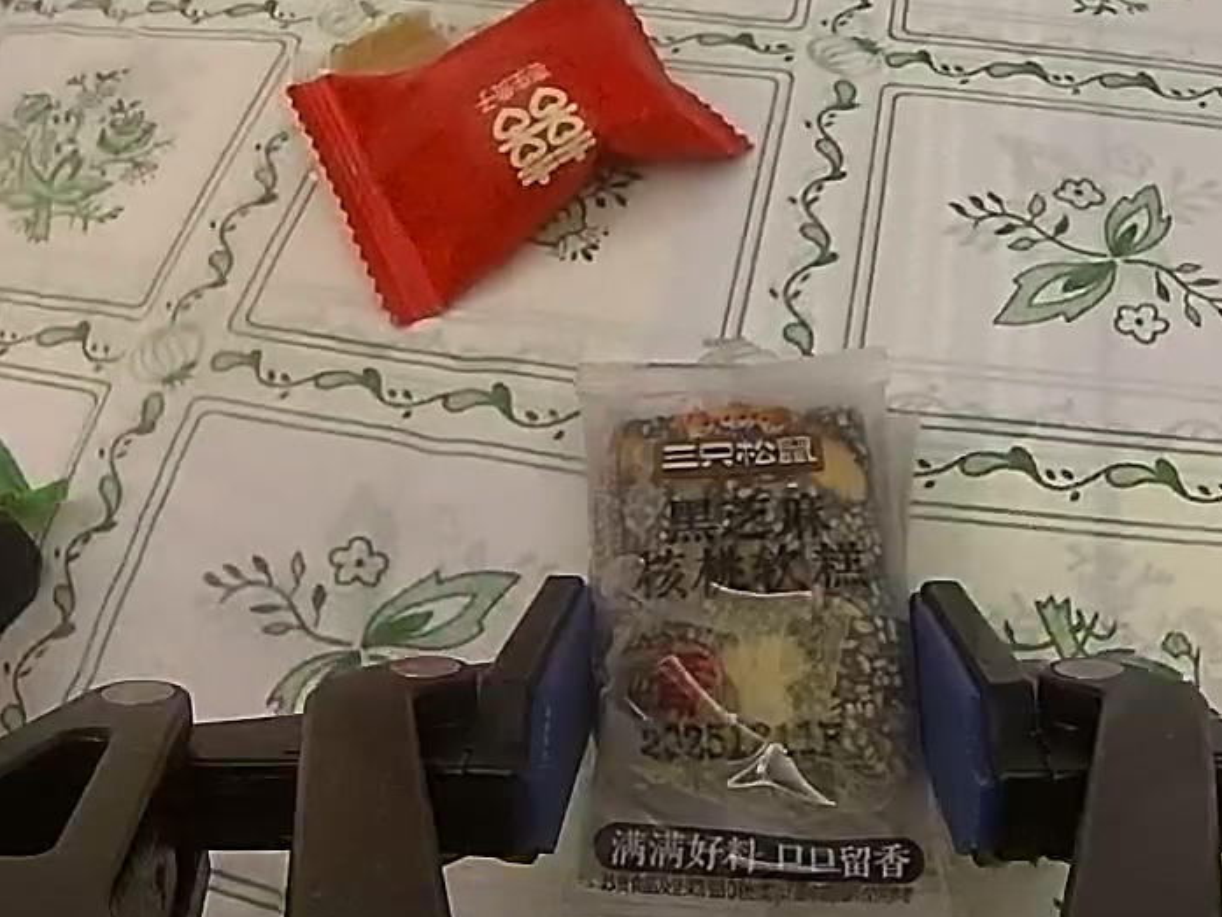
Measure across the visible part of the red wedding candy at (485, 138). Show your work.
Actual span ≈ 5.9 cm
Edge pixels: (342, 210), (654, 54)
Span in the image = sqrt((654 - 342)^2 + (210 - 54)^2) = 349 px
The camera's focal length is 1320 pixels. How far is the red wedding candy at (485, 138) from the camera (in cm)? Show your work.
Distance from the camera = focal length * actual span / span in the image = 1320 * 5.9 / 349 = 22.3 cm
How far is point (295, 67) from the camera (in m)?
0.25
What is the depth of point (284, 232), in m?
0.22
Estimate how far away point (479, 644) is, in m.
0.17
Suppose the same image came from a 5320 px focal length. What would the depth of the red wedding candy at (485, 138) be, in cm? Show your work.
Distance from the camera = focal length * actual span / span in the image = 5320 * 5.9 / 349 = 89.9 cm
